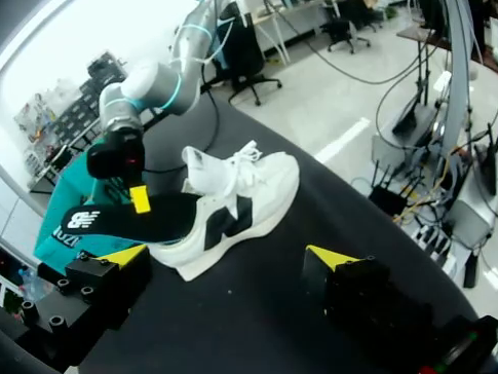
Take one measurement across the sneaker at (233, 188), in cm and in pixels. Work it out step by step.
True span ~ 23.9 cm
Opposite edges: (201, 274), (252, 141)
Apparent span = sqrt((252 - 201)**2 + (274 - 141)**2) = 142 px
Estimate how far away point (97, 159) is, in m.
0.33
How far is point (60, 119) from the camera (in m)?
2.21
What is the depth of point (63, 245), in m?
0.37
